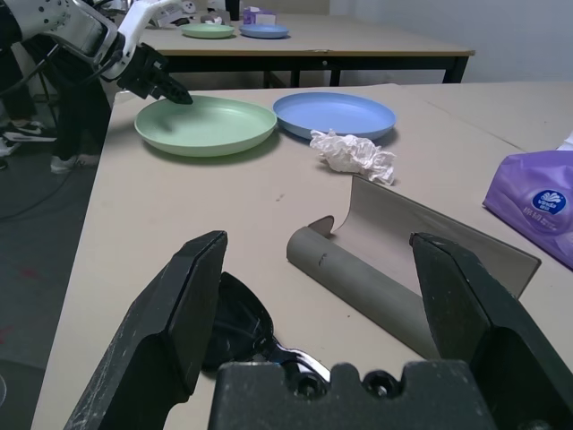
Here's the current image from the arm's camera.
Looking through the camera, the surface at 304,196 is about 37.0 cm away.
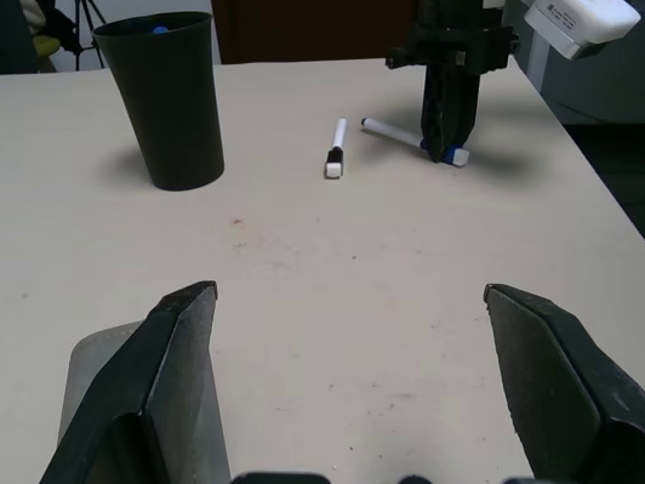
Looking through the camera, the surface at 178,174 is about 35.0 cm away.
